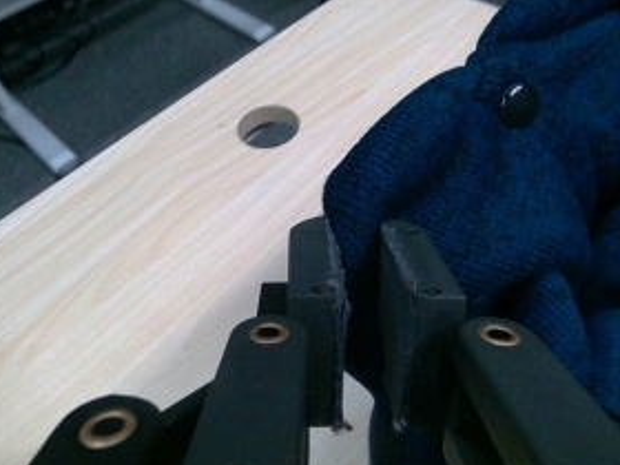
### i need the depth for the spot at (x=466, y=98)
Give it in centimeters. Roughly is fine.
11 cm

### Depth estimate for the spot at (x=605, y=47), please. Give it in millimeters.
142 mm

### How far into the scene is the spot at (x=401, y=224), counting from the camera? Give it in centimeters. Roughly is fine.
9 cm

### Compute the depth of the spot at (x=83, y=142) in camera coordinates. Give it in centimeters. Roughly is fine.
149 cm

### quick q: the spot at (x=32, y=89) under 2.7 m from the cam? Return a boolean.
true

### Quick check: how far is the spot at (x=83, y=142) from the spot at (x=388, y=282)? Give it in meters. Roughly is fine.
1.60 m

